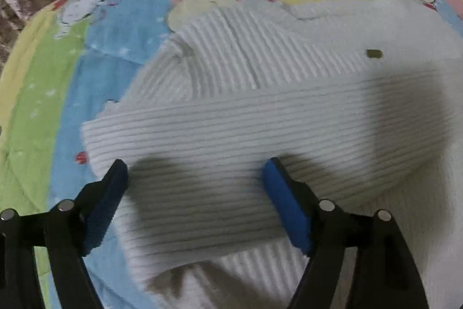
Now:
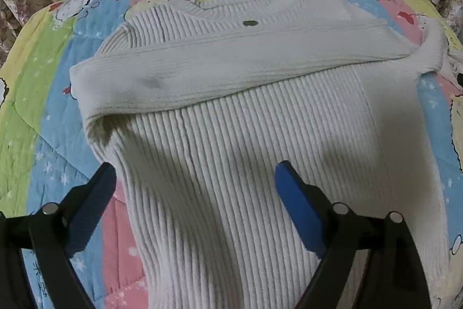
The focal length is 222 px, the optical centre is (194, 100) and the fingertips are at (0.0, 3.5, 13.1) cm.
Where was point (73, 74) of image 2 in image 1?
[91, 140]
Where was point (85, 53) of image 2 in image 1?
[107, 87]
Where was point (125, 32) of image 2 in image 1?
[178, 57]
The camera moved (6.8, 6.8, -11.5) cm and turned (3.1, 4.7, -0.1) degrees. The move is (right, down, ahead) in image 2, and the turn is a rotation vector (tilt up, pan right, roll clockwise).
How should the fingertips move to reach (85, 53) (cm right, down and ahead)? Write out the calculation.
Same point in image 1: (107, 87)
Lens distortion: too large to triangulate
Estimated depth ≈ 30.0 cm
Right of the camera ≈ -16.2 cm
Down from the camera ≈ -7.0 cm
Offset = (right, down, depth) − fingertips = (-16.2, -7.0, 30.0) − (0.0, 3.5, 13.1) = (-16.2, -10.5, 16.9) cm
Between the fingers? no
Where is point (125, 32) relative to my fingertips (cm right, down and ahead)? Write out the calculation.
Same point in image 1: (178, 57)
Lens distortion: too large to triangulate
Estimated depth ≈ 28.4 cm
Right of the camera ≈ -9.3 cm
Down from the camera ≈ -9.2 cm
Offset = (right, down, depth) − fingertips = (-9.3, -9.2, 28.4) − (0.0, 3.5, 13.1) = (-9.3, -12.7, 15.3) cm
Between the fingers? no
